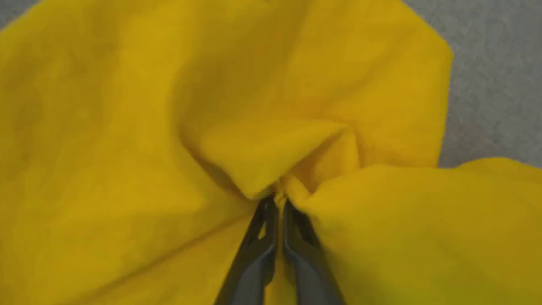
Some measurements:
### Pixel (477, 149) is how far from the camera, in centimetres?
11 centimetres.

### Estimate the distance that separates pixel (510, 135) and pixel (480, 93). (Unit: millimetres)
23 millimetres.

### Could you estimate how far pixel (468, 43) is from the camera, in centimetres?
12 centimetres.

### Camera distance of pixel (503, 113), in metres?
0.12 metres.

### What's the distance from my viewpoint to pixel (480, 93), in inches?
5 inches.

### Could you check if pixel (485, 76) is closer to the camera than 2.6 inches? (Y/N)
N.

